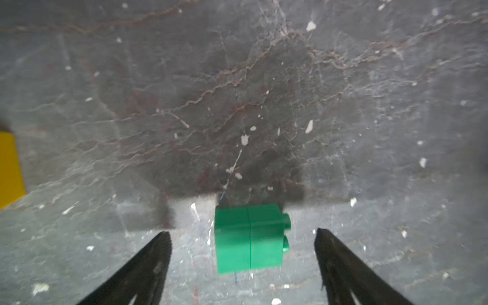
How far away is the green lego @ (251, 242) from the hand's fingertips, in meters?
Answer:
About 0.008 meters from the green lego @ (251, 242).
